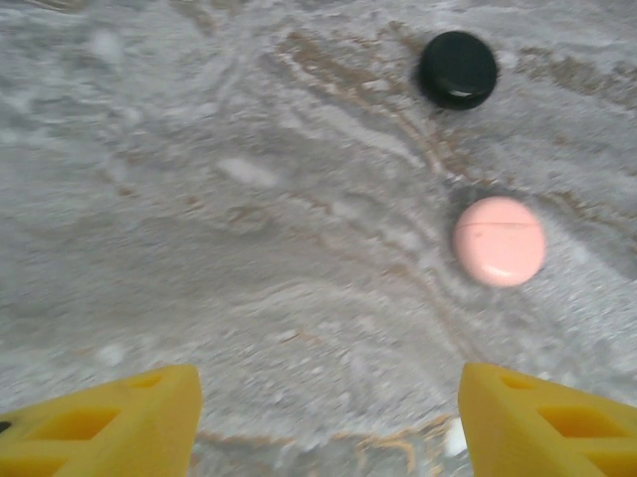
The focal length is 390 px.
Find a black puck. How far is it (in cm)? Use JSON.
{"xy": [456, 75], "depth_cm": 22.9}
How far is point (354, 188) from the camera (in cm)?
22.3
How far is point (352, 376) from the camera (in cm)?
19.9
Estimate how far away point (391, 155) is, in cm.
23.1
